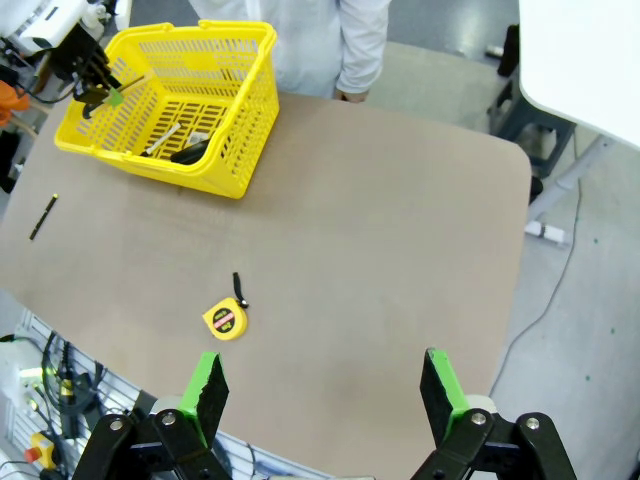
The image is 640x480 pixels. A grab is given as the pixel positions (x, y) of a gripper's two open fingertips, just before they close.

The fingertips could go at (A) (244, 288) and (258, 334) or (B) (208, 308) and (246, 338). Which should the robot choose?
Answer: B

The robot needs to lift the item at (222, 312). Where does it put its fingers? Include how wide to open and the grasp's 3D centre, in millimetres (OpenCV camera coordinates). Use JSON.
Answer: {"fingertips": [[229, 346], [235, 292]], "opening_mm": 85, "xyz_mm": [-136, 108, 548]}

